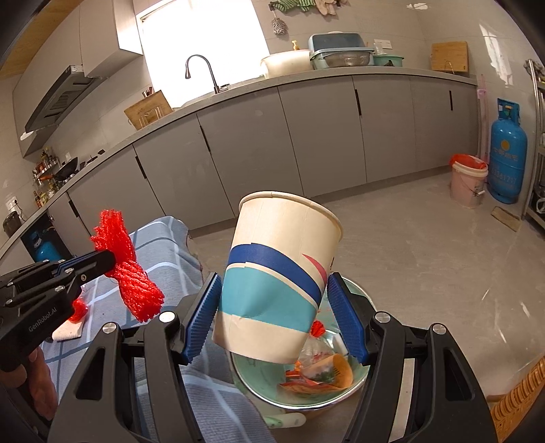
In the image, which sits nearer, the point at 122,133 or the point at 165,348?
the point at 165,348

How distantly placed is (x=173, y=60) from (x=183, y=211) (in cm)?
120.3

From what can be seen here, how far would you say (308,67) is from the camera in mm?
847

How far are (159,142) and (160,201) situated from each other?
364 millimetres

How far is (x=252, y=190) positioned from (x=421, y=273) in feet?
3.08

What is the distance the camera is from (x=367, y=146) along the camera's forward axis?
3.436 ft

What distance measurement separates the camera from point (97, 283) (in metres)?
0.31

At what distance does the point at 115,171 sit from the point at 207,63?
0.91 m

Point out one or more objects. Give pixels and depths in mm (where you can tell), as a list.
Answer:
- green basin (355, 289)
- paper cup (279, 290): 95 mm

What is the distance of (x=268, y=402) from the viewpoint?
196mm

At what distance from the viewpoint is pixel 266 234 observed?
0.10 meters

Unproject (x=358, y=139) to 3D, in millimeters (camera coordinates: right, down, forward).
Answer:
(474, -469, 1026)

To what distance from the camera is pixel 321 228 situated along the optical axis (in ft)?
0.36

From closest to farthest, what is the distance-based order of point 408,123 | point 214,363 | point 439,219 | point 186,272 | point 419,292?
point 214,363
point 186,272
point 419,292
point 439,219
point 408,123

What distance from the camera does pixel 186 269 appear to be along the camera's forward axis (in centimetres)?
35.3

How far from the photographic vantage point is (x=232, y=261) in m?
0.11

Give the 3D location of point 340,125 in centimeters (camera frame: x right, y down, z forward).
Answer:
(35.6, -51.8, 98.4)

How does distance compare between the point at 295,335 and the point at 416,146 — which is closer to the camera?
the point at 295,335
